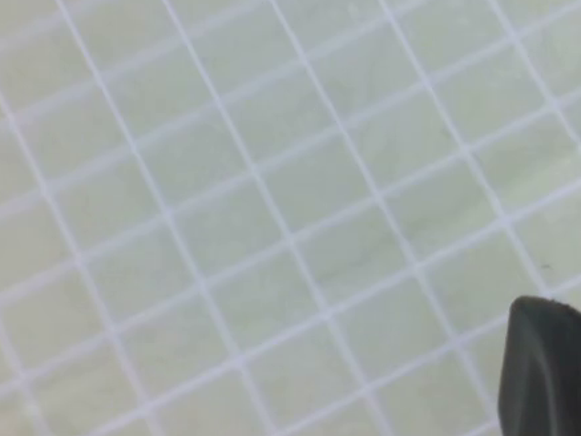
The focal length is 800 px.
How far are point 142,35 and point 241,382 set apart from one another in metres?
0.178

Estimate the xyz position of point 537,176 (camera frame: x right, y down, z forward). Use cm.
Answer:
(11.4, -2.0, 37.6)

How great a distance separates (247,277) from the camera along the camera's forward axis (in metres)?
0.379

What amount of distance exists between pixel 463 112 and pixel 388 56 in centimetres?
4.5

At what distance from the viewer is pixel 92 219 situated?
388 millimetres

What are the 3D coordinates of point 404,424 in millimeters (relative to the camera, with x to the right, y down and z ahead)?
(51, 92, 365)

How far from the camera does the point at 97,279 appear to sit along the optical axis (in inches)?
15.10

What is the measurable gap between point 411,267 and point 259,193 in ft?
0.260

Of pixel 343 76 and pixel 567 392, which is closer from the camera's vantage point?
pixel 567 392

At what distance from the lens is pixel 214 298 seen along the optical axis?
0.378 metres

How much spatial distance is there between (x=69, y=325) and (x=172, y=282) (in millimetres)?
53

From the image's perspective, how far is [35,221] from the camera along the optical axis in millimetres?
390

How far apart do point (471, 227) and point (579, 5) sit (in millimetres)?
119

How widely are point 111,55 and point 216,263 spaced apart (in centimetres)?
11.9

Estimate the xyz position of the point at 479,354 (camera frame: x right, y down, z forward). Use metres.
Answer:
(0.085, 0.061, 0.367)

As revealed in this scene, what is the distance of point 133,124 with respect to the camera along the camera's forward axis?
1.290ft

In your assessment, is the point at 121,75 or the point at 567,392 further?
the point at 121,75

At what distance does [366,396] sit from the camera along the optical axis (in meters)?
0.368

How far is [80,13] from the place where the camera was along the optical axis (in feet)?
1.326

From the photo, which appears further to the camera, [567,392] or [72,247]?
[72,247]

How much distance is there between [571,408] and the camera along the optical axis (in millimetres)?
86
